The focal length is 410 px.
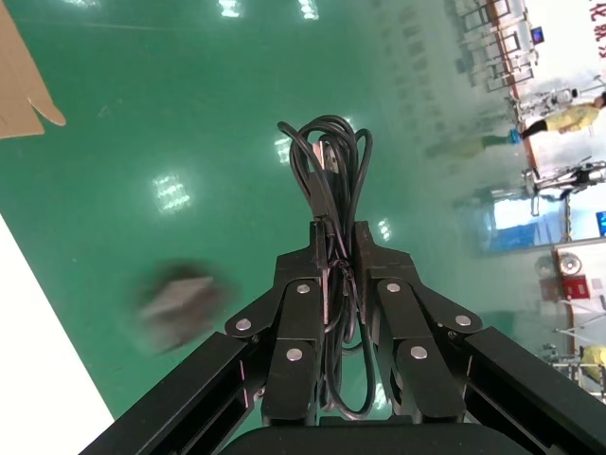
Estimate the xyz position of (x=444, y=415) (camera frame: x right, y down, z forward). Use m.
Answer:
(0.025, 0.033, 0.072)

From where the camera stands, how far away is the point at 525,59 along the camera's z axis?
3.898 meters

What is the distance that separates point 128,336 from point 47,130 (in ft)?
0.816

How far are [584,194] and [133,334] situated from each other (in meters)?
4.698

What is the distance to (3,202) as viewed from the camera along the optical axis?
16.23 inches

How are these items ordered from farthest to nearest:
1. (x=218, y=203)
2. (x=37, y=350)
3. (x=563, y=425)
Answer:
(x=218, y=203)
(x=37, y=350)
(x=563, y=425)

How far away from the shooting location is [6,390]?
1.272ft

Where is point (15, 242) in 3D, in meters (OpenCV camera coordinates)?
(-0.285, 0.015, 0.415)

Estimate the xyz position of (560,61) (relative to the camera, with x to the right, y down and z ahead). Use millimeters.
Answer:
(2463, -1592, 3870)

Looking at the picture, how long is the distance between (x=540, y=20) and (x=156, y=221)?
4.568 meters

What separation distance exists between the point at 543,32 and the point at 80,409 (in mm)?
4738

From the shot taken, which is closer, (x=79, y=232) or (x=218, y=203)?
(x=79, y=232)

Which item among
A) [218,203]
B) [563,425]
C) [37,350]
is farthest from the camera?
[218,203]

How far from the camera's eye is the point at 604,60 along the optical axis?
372.0 centimetres

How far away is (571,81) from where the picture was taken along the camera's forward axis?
3.866 meters

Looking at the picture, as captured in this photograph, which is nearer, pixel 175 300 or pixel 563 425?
pixel 563 425

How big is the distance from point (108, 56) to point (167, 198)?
0.194 metres

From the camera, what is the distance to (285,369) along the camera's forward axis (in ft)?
0.277

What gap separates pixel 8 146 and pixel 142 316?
0.232m

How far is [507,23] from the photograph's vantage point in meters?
3.857

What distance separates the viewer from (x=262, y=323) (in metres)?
0.103

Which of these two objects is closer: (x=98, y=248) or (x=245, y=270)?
(x=98, y=248)

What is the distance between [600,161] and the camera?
3929mm
